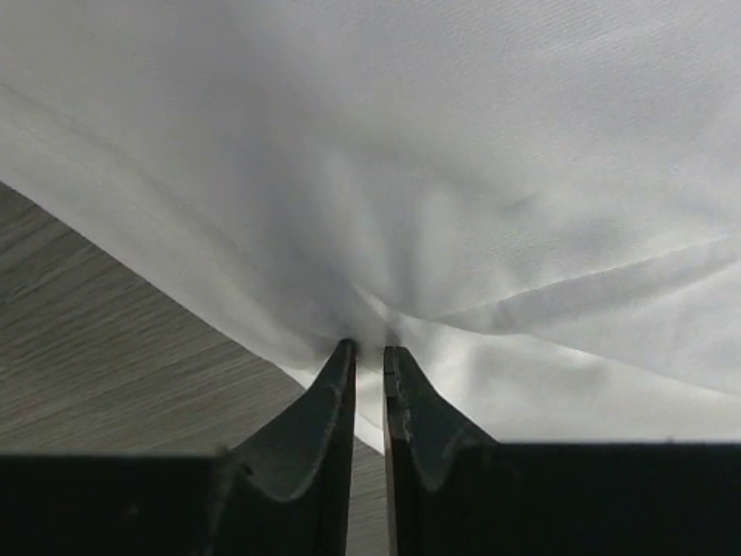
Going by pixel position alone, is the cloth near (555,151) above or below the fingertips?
The cloth near (555,151) appears above the fingertips in the picture.

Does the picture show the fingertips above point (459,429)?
Yes.

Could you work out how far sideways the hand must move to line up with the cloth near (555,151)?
3.0 cm to the right, more or less.

